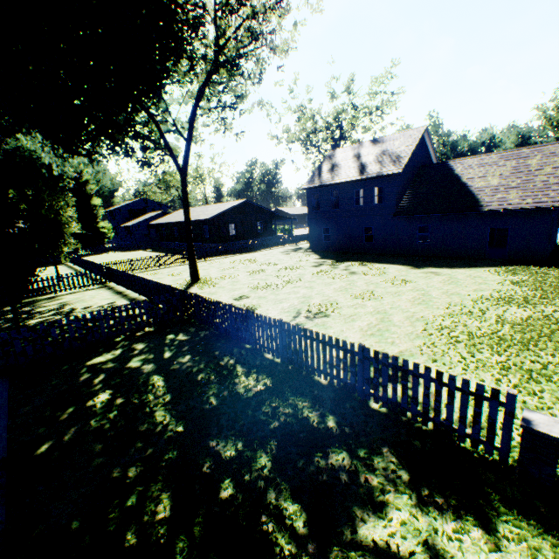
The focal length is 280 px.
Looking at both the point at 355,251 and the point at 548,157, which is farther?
the point at 355,251

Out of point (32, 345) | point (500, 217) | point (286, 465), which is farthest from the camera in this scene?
point (500, 217)

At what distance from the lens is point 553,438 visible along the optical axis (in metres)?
3.73

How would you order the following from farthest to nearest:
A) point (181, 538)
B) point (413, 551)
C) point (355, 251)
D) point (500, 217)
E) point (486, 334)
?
point (355, 251) → point (500, 217) → point (486, 334) → point (181, 538) → point (413, 551)

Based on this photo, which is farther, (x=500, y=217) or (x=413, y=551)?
(x=500, y=217)

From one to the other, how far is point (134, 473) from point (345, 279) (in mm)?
14374

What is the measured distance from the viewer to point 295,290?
15.6 m

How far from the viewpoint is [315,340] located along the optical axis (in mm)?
6828

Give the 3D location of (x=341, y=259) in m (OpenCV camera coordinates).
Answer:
(5.39, -1.72, 24.45)

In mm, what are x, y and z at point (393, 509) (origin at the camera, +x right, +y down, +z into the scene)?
(1582, 3194, 3879)

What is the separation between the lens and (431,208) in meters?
22.7

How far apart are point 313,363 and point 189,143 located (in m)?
16.2

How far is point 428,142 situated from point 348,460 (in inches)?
1222

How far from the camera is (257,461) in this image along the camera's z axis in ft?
15.7

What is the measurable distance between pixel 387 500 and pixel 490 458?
6.51ft

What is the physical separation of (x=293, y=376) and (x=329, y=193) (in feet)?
82.6

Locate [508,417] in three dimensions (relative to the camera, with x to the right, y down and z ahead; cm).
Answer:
(345, 207, 420)

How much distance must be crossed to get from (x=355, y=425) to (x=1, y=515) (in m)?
5.79

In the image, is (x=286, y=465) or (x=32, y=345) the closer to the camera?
(x=286, y=465)

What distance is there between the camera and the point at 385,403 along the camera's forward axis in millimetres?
5738

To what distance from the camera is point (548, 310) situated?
33.4ft

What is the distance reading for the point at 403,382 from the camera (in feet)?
17.5

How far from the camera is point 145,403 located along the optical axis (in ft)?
21.5
